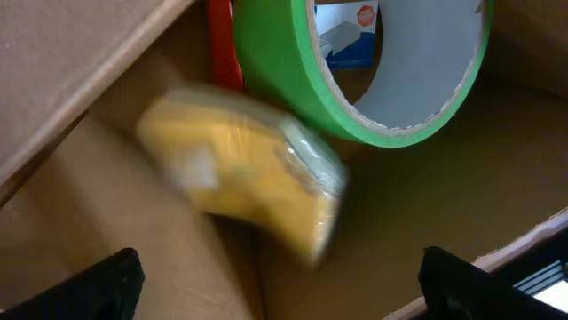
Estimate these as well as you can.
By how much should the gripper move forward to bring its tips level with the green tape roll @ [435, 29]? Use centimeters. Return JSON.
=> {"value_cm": 6.5}
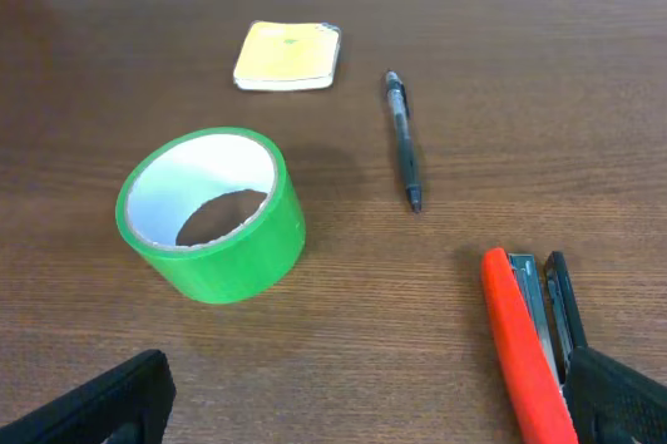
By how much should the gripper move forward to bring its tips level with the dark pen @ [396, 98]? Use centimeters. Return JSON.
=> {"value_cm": 24.7}
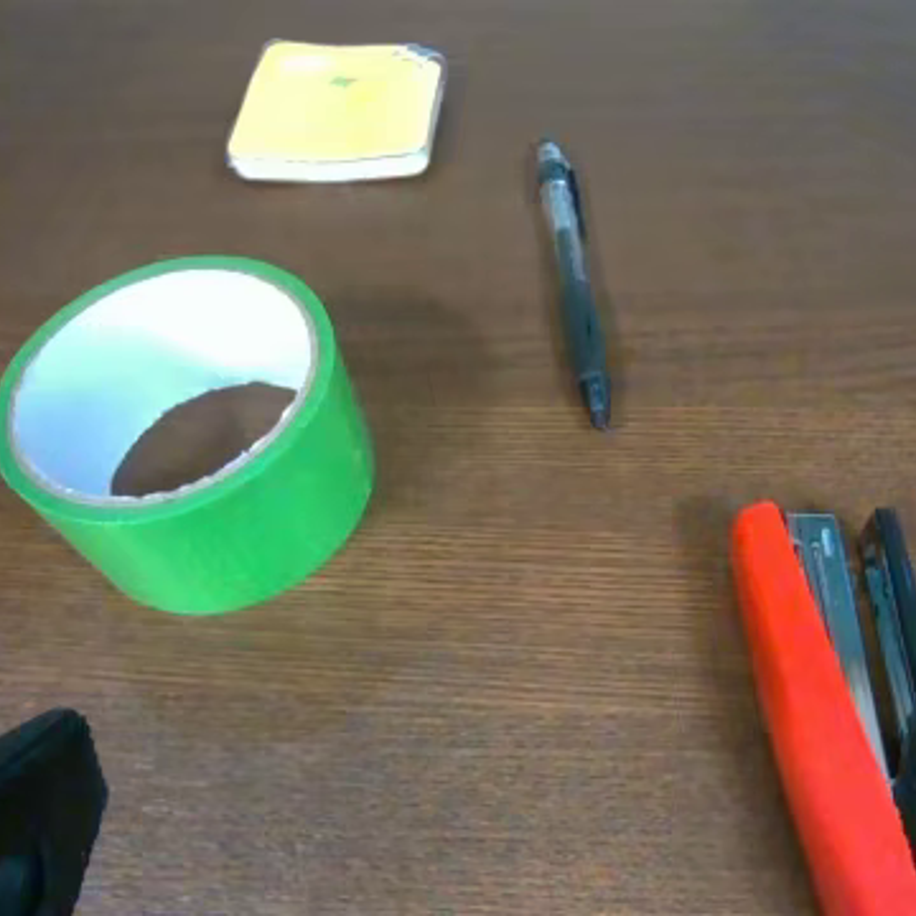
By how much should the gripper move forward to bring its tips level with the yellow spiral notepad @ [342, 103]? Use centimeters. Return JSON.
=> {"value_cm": 30.8}
